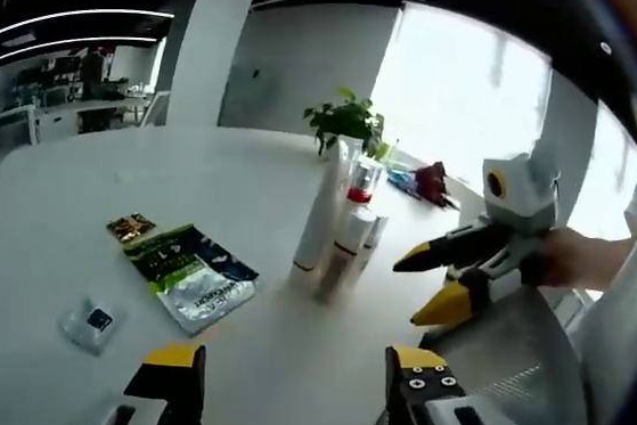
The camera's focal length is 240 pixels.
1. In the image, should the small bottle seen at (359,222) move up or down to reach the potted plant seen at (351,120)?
up
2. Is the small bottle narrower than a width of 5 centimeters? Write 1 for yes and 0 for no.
1
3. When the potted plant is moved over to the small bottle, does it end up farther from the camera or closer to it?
closer
